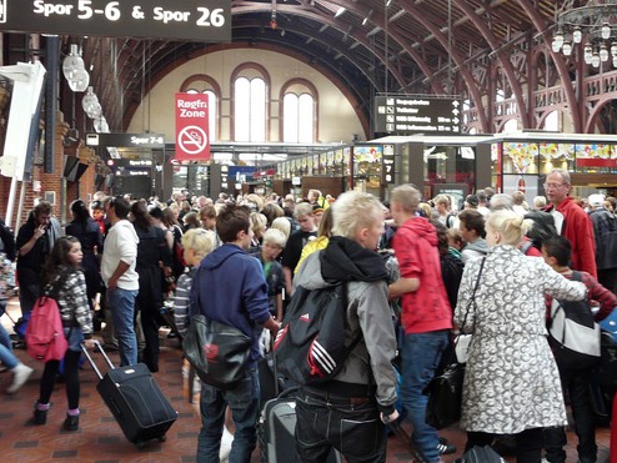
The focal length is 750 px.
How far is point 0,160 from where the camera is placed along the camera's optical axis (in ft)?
21.9

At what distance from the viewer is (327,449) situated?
110 inches

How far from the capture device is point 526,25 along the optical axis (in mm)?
27655

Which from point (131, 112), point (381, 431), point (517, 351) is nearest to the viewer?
point (381, 431)

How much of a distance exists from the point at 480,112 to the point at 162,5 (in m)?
27.1

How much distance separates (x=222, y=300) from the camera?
351cm

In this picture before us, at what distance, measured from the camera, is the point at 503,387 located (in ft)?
10.6

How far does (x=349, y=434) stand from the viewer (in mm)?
2699

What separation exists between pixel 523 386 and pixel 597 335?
0.92 metres

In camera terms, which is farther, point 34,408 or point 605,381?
point 34,408

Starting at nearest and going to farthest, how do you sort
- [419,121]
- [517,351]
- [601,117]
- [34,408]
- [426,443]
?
[517,351] < [426,443] < [34,408] < [419,121] < [601,117]

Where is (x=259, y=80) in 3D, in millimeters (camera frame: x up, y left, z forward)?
(9065, 2942, 44536)

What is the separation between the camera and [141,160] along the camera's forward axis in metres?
35.4

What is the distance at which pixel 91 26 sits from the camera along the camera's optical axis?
6085 millimetres

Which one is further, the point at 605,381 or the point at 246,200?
the point at 246,200

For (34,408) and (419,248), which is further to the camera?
(34,408)

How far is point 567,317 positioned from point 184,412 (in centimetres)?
290

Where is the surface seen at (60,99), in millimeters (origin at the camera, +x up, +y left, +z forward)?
(3062, 5692, 17446)

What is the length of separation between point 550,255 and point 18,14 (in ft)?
14.8

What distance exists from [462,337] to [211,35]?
3.41m

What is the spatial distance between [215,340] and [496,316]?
4.19ft

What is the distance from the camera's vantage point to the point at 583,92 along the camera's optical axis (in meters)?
24.4

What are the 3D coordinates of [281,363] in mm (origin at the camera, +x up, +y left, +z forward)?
(-487, 96, 2800)
